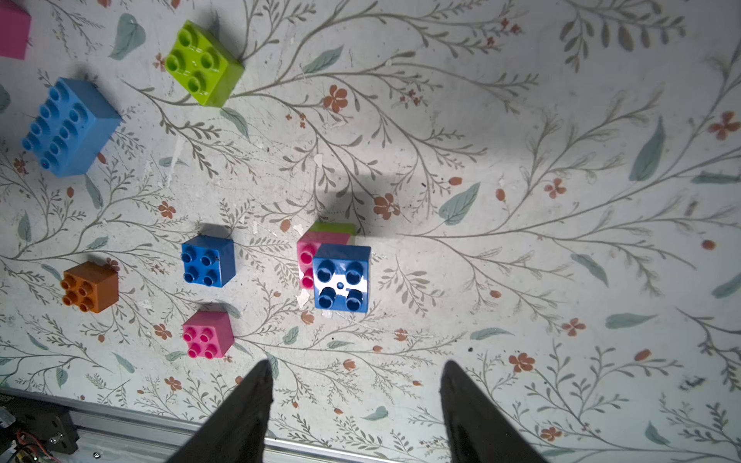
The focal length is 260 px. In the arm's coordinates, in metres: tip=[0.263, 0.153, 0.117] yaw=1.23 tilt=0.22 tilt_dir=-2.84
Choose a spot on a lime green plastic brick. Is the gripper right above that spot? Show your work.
Lime green plastic brick: at (202, 65)
Where the gripper would land: (380, 254)
Offset right in the picture: about -0.109 m
Offset up in the picture: about 0.117 m
Picture right, in the arm's axes = (cos(yaw), sin(yaw)) = (cos(1.23), sin(1.23)) = (0.334, 0.942)
Picture up, in the arm's axes = (-sin(yaw), cos(yaw)) = (-0.942, 0.334)
Move = offset right * picture right + offset up * picture up = -0.109 * (0.334, 0.942) + 0.117 * (-0.942, 0.334) = (-0.147, -0.064) m
New position = tip + move = (0.263, 0.153) + (-0.147, -0.064) = (0.116, 0.089) m
Distance to move = sqrt((-0.147)^2 + (-0.064)^2) = 0.160 m
Lined up (within 0.02 m)? 0.160 >= 0.02, so no
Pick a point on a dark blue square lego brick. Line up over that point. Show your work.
Dark blue square lego brick: at (340, 269)
Where the gripper would land: (380, 254)
Offset right in the picture: about -0.019 m
Offset up in the picture: about 0.014 m, ignoring height (the point only appears below the landing spot because of the viewpoint)
Picture right, in the arm's axes = (cos(yaw), sin(yaw)) = (cos(1.23), sin(1.23)) = (0.334, 0.942)
Picture up, in the arm's axes = (-sin(yaw), cos(yaw)) = (-0.942, 0.334)
Move = offset right * picture right + offset up * picture up = -0.019 * (0.334, 0.942) + 0.014 * (-0.942, 0.334) = (-0.020, -0.013) m
New position = tip + move = (0.263, 0.153) + (-0.020, -0.013) = (0.243, 0.140) m
Distance to move = sqrt((-0.020)^2 + (-0.013)^2) = 0.024 m
Lined up before the move (within 0.02 m)? 0.024 >= 0.02, so no
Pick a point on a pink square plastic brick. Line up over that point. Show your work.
Pink square plastic brick: at (207, 328)
Where the gripper would land: (380, 254)
Offset right in the picture: about -0.146 m
Offset up in the picture: about -0.068 m
Picture right, in the arm's axes = (cos(yaw), sin(yaw)) = (cos(1.23), sin(1.23)) = (0.334, 0.942)
Picture up, in the arm's axes = (-sin(yaw), cos(yaw)) = (-0.942, 0.334)
Move = offset right * picture right + offset up * picture up = -0.146 * (0.334, 0.942) + (-0.068) * (-0.942, 0.334) = (0.015, -0.160) m
New position = tip + move = (0.263, 0.153) + (0.015, -0.160) = (0.278, -0.007) m
Distance to move = sqrt(0.015^2 + (-0.160)^2) = 0.161 m
Lined up before the move (within 0.02 m)? 0.161 >= 0.02, so no
